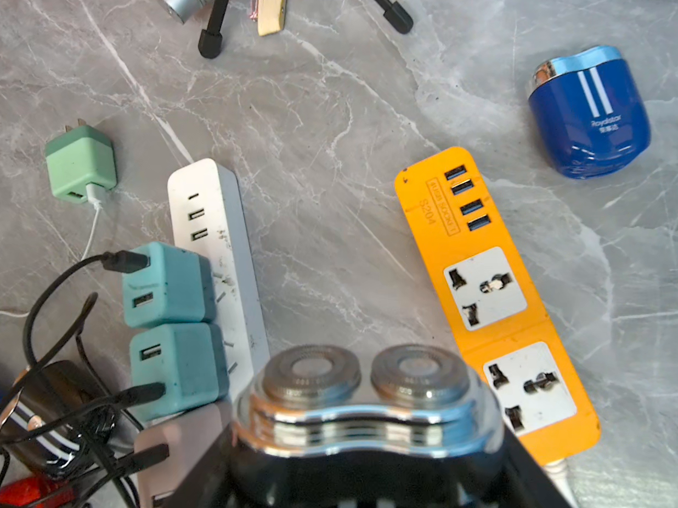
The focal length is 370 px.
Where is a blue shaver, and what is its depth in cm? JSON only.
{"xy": [588, 114], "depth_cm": 20.8}
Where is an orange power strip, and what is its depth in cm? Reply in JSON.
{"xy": [491, 301], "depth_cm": 19.6}
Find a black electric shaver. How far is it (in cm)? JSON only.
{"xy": [365, 405], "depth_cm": 6.5}
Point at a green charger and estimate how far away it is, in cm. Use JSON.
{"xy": [82, 163], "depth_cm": 28.4}
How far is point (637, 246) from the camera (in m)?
0.216
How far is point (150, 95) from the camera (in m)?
0.321
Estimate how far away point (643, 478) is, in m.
0.190
